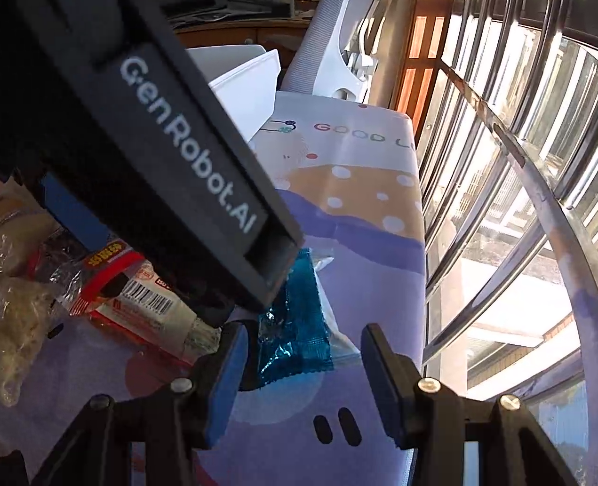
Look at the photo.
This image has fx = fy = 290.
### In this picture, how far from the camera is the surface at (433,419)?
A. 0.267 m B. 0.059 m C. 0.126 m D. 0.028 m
B

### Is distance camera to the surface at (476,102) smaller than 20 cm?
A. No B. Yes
A

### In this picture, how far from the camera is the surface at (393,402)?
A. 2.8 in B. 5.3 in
A

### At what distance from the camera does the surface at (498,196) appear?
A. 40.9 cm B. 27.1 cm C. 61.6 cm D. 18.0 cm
B

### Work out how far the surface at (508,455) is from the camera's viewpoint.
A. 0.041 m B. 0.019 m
A

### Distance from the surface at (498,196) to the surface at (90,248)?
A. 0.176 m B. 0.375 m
B

